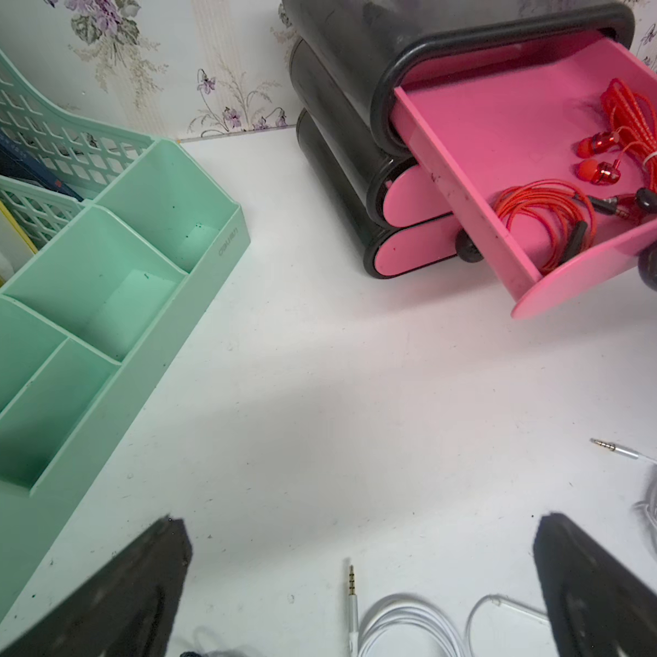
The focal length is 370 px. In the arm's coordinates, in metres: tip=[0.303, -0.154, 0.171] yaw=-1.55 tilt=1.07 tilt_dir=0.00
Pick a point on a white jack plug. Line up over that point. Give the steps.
White jack plug: at (351, 586)
Spot straight below the gripper: (350, 568)
Gap right in the picture ≈ 0.001 m
Gap up in the picture ≈ -0.008 m
Picture right, in the arm's axes = (cos(yaw), sin(yaw)) = (cos(-1.55), sin(-1.55)) = (0.021, -1.000)
Picture up, in the arm's axes = (-sin(yaw), cos(yaw)) = (1.000, 0.021)
Move = gap right * picture right + gap up * picture up = 0.001 * (0.021, -1.000) + (-0.008) * (1.000, 0.021) = (-0.008, -0.001) m
New position = tip + move = (0.303, -0.154) + (-0.008, -0.001) = (0.295, -0.155) m
Length of the move = sqrt((-0.008)^2 + (-0.001)^2) = 0.008 m
Lined up before moving (within 0.02 m)? 0.008 < 0.02, so yes
